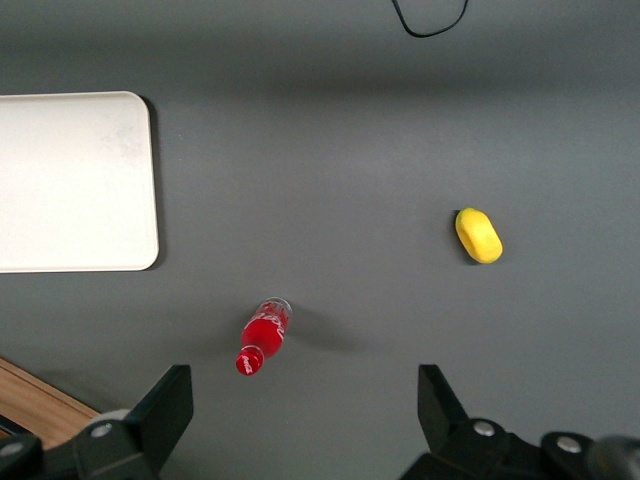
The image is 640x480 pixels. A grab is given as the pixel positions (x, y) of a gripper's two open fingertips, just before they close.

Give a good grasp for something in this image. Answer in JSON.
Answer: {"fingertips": [[449, 246], [500, 225]]}

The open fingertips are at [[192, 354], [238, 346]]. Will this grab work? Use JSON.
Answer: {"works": false, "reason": "finger_hits_object"}

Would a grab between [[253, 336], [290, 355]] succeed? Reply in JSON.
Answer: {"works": false, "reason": "slips"}

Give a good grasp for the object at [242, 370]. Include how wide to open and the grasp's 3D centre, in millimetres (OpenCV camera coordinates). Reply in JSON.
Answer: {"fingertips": [[235, 344], [272, 362]], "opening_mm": 49, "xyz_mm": [-82, 132, 448]}

